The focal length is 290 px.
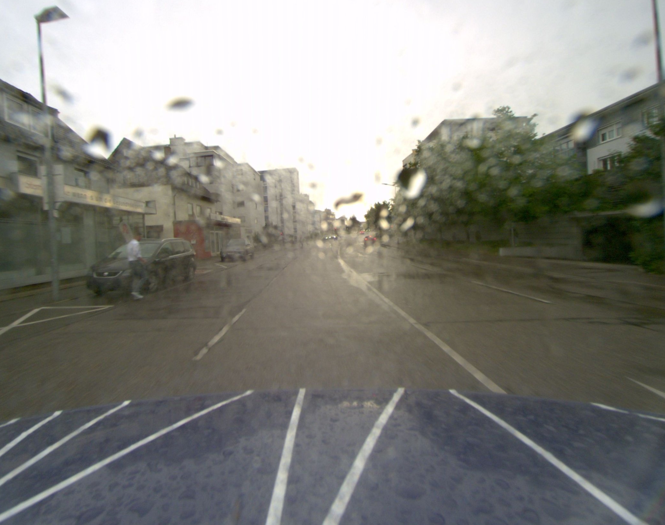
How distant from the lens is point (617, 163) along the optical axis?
32.9 ft

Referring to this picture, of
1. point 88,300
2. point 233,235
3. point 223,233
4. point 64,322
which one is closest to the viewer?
point 64,322

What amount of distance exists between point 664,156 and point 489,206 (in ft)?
37.5

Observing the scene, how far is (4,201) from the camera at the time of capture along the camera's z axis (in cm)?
785

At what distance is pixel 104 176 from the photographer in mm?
15229

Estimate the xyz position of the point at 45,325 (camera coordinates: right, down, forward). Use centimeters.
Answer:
(-616, 135, 576)

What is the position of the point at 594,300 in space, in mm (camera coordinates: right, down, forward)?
(6020, 856, 7556)

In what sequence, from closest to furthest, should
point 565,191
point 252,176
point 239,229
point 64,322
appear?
point 64,322 < point 565,191 < point 239,229 < point 252,176

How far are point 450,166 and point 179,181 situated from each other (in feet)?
74.5

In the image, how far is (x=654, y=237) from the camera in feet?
31.0

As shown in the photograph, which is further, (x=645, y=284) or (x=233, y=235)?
(x=233, y=235)

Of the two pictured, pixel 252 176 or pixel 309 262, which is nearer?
pixel 309 262

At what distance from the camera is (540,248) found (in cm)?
1862

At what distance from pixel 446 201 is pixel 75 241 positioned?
24.2 metres

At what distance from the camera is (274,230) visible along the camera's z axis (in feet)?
176

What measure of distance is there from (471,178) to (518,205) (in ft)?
9.91

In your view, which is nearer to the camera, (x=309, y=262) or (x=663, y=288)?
(x=663, y=288)

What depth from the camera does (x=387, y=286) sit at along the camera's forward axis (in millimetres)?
10095

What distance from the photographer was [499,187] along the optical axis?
56.6 feet

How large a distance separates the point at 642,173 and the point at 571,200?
372 inches

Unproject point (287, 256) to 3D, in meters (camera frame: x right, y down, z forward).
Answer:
(-4.23, -0.60, 26.37)

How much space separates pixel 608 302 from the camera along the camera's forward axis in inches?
294

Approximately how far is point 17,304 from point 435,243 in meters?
30.3
